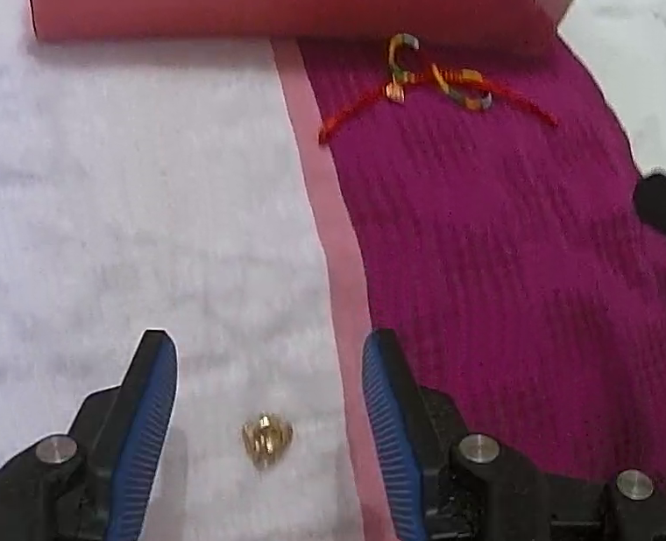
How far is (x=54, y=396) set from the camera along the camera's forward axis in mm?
138

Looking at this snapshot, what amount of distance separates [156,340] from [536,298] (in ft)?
0.466

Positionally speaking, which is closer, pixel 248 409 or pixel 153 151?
pixel 248 409

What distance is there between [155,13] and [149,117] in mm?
47

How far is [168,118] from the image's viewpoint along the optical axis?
0.186 metres

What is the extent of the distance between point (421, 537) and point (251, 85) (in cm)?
18.0

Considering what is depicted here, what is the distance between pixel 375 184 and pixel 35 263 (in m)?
0.121

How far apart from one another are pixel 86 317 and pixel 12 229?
0.039 m

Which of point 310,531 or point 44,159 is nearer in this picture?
point 310,531

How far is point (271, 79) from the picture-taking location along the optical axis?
0.208 meters

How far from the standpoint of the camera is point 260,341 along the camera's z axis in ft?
0.533

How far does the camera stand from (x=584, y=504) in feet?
0.243

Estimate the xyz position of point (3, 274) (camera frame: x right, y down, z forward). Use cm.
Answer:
(-10.1, 0.3, 14.4)

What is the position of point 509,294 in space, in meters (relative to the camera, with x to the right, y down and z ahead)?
(0.065, 0.010, 0.192)

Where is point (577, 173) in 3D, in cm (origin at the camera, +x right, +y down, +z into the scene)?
(11.5, -4.2, 23.1)

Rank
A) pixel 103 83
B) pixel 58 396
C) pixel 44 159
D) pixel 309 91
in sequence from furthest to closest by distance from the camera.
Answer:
pixel 309 91, pixel 103 83, pixel 44 159, pixel 58 396

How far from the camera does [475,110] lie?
231mm

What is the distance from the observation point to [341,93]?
214mm

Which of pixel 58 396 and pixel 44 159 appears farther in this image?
pixel 44 159

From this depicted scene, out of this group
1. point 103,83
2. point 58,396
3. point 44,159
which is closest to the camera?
point 58,396

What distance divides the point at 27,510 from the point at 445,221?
167mm

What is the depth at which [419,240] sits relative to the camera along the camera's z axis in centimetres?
19.0

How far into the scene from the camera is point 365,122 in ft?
0.686
